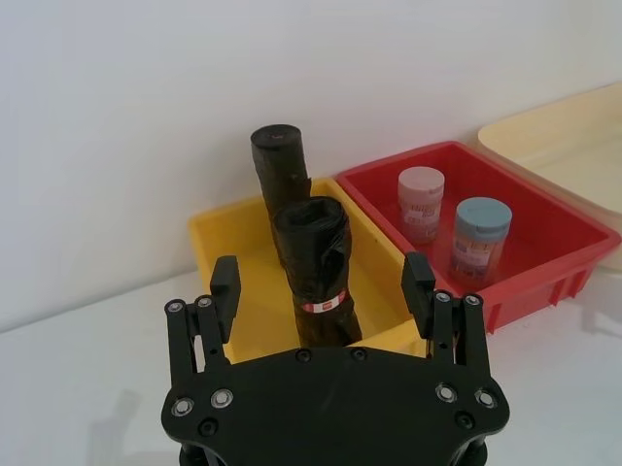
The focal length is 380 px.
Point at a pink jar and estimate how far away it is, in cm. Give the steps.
Location: (420, 183)
Edge pixels: (421, 167), (421, 243)
Span in pixels = 243 - 167 = 76 px
Physical span ≈ 9.0 cm
Depth = focal length · physical span / span in pixels = 380 · 9.0 / 76 = 45.0 cm
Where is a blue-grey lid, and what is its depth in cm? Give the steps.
Location: (482, 217)
Edge pixels: (456, 219), (510, 219)
Span in pixels = 510 - 456 = 54 px
Physical span ≈ 4.8 cm
Depth = focal length · physical span / span in pixels = 380 · 4.8 / 54 = 33.8 cm
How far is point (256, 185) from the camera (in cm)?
44.8
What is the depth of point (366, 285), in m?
0.413
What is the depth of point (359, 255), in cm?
43.2
